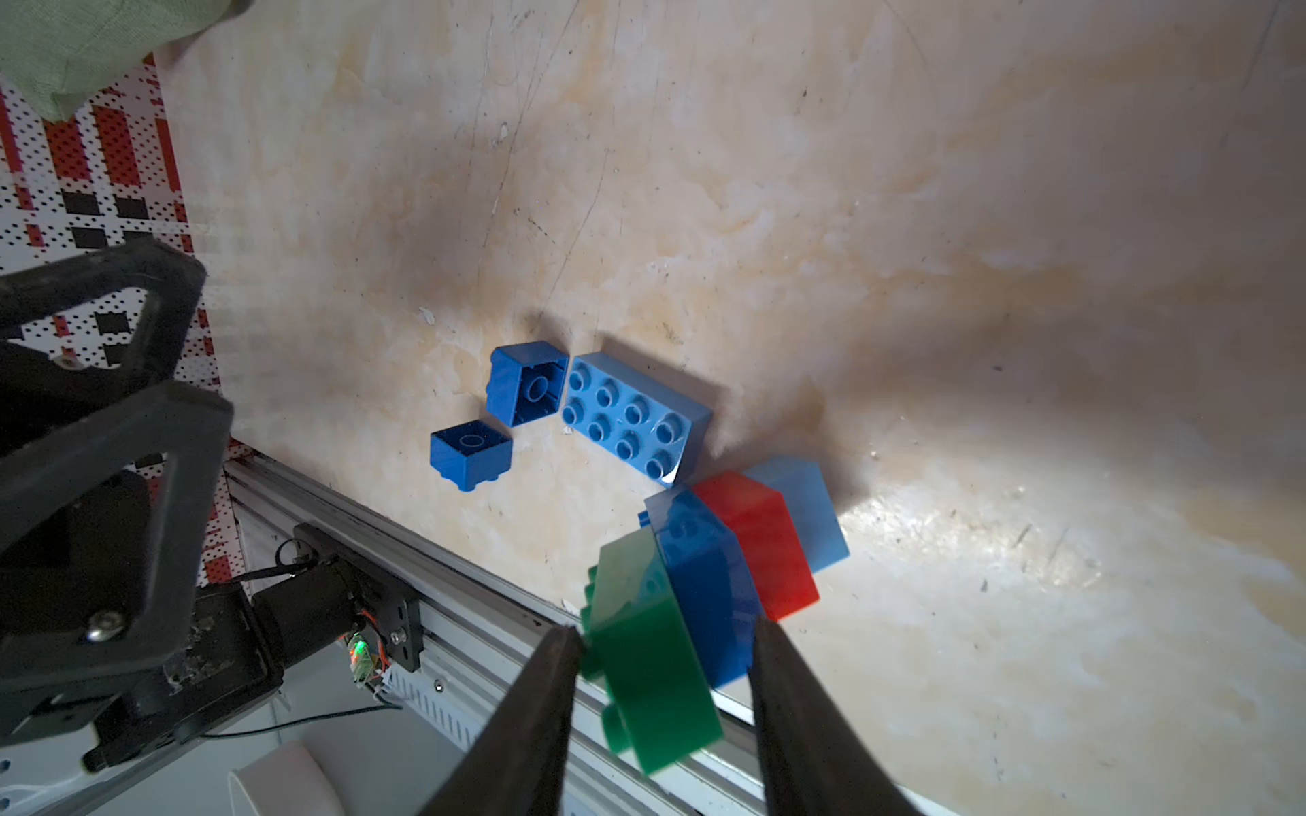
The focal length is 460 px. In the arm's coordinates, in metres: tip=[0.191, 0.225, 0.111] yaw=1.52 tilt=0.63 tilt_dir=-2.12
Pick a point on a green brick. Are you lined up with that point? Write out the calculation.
Green brick: pixel (660, 718)
Going straight down, the gripper lands at: (660, 661)
Gap right in the picture ≈ 0.003 m
Gap up in the picture ≈ -0.006 m
Picture right, in the arm's axes = (cos(yaw), sin(yaw)) = (cos(1.52), sin(1.52)) = (0.051, 0.999)
Picture up, in the arm's axes = (-sin(yaw), cos(yaw)) = (-0.999, 0.051)
Move = gap right × picture right + gap up × picture up = 0.003 × (0.051, 0.999) + (-0.006) × (-0.999, 0.051) = (0.006, 0.003) m
Goal = tip + move = (0.191, 0.225) + (0.006, 0.003) = (0.197, 0.228) m
Distance to move = √(0.006² + 0.003²) = 0.007 m
Lined up (within 0.02 m)? 0.007 < 0.02, so yes
